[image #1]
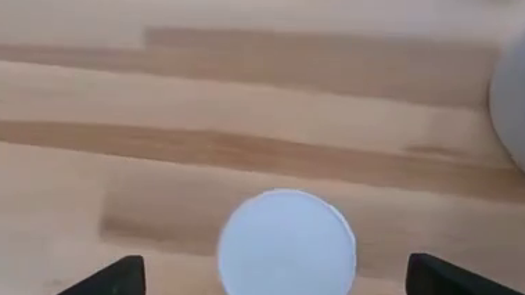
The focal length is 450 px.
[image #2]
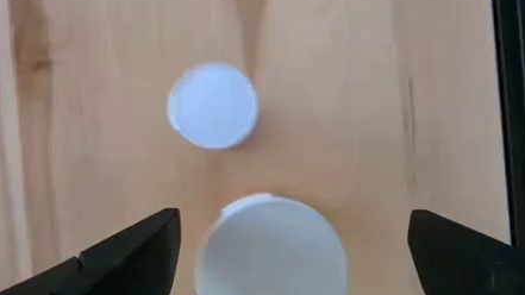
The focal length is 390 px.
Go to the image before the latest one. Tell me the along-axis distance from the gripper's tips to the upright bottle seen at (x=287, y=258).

0.030 m.

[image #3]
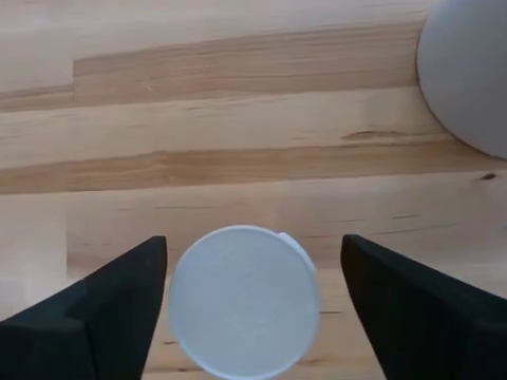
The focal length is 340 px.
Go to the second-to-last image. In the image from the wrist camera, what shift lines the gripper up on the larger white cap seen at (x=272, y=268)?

0.009 m to the left, 0.019 m down.

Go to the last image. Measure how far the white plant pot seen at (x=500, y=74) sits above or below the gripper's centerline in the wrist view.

0.050 m up.

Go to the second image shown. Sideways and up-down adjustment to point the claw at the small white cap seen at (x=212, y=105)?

0.028 m to the left, 0.030 m up.

